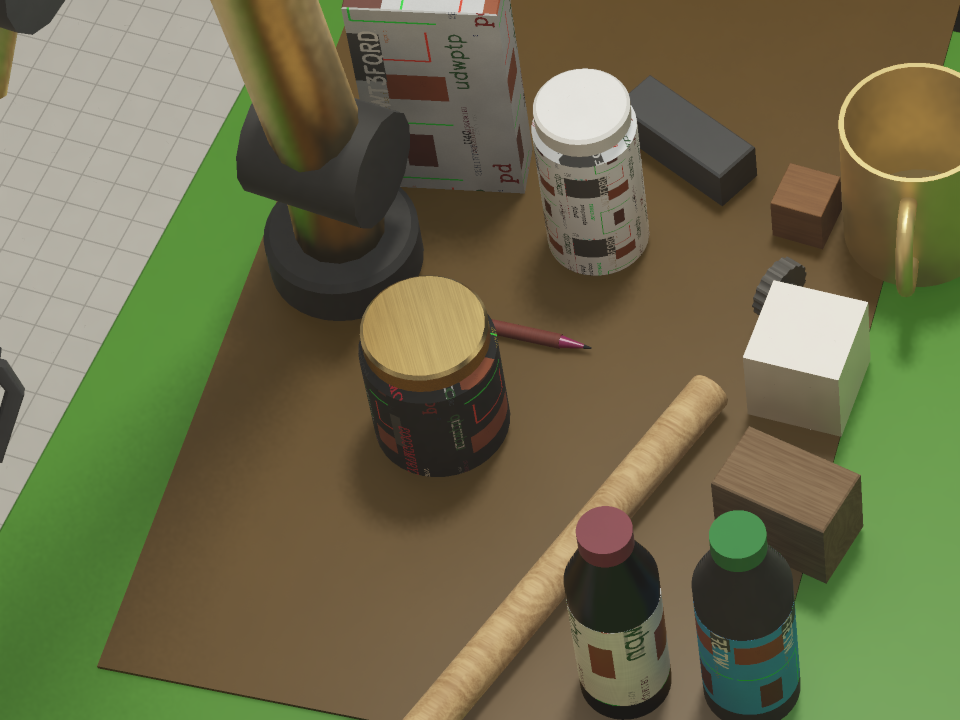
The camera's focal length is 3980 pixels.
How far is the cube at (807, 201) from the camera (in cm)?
236.6
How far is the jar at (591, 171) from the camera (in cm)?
229.6
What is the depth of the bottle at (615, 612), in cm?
211.7
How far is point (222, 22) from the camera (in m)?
2.156
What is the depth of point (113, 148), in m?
3.539
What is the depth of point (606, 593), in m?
2.094
